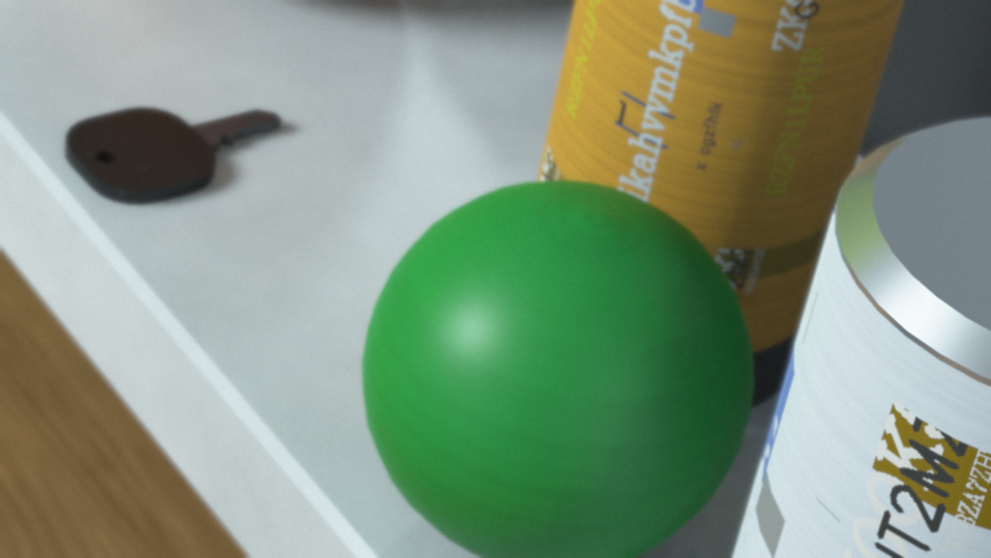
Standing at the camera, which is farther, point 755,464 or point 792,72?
point 755,464

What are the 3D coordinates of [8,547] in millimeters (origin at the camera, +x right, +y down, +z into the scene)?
(-305, 168, 1799)

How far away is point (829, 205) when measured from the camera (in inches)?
20.68

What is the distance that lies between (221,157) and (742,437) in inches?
5.83

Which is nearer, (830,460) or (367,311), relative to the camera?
(830,460)

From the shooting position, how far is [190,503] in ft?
6.10

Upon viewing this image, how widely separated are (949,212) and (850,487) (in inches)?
1.56

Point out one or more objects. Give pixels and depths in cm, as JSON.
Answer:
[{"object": "ball", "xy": [557, 373], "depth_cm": 45.7}]

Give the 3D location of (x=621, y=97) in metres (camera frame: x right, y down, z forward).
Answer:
(0.022, -0.032, 0.508)

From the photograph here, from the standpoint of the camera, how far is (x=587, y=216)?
47.1 centimetres

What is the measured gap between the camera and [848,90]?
50.6 cm

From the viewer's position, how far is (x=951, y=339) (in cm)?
36.9

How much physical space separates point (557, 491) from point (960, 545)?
3.79 inches

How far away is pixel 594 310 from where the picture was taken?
0.46 meters

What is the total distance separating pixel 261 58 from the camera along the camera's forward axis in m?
0.62

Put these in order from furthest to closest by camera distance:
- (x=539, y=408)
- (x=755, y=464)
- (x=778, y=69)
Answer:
1. (x=755, y=464)
2. (x=778, y=69)
3. (x=539, y=408)

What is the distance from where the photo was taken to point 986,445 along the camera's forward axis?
37.1 cm

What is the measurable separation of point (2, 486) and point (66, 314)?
4.248 feet
